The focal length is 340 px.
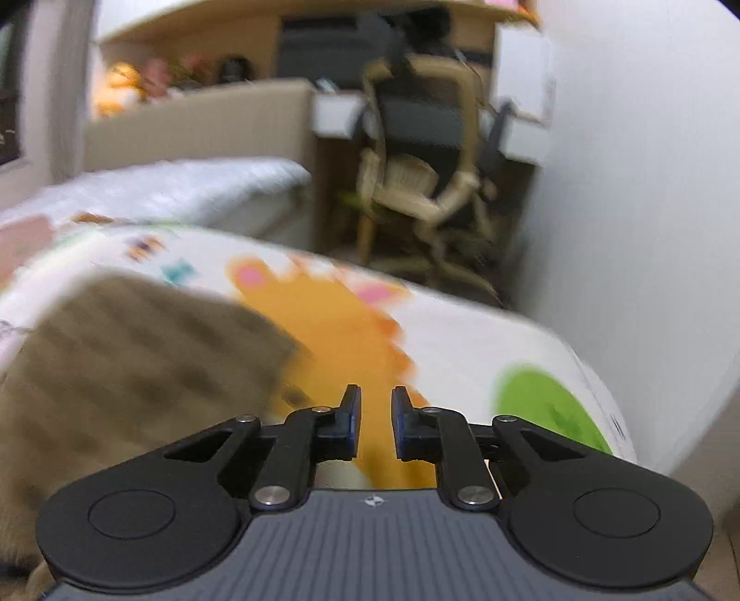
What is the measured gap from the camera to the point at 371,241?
4.900 feet

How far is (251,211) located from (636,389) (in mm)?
956

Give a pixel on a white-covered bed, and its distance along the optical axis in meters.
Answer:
[162, 189], 0.715 meters

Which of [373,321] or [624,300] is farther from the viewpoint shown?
[624,300]

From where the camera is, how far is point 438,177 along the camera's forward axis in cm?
94.0

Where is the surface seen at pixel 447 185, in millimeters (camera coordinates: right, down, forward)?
(210, -379, 938)

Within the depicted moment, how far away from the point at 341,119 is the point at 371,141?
6.21 inches

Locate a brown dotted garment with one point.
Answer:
(138, 370)

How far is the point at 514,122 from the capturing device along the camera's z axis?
40.16 inches

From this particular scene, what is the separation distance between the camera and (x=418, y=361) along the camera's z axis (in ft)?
0.72

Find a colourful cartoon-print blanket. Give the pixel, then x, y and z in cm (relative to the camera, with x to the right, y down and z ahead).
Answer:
[462, 333], at (6.5, 1.3, 25.1)

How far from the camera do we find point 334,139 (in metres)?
1.26

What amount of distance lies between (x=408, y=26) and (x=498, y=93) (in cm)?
53.4

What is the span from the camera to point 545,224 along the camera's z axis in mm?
1029

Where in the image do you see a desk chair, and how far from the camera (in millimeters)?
[416, 162], 984 millimeters

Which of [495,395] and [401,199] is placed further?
[401,199]

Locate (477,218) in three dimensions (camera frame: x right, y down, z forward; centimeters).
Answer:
(29.5, -28.0, 93.8)

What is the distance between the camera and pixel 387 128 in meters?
1.07

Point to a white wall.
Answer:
(648,184)

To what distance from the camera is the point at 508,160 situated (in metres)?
1.16

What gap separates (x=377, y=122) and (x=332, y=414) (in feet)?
3.78

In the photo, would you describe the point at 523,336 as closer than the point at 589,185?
Yes
